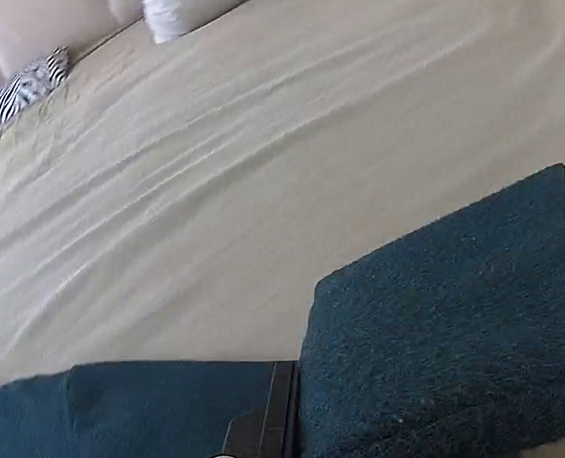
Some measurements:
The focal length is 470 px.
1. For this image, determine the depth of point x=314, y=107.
Estimated at 36.6 centimetres.
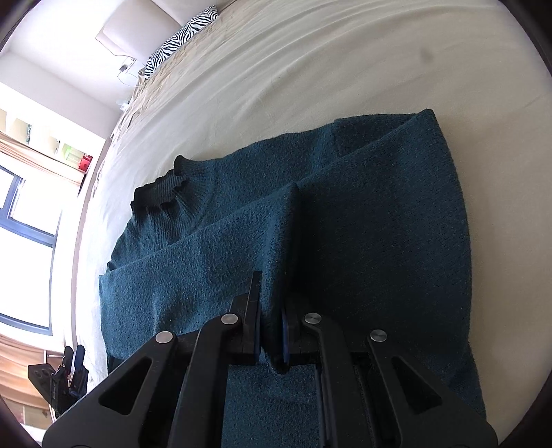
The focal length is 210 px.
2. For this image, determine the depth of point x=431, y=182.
Estimated at 9.0 centimetres.
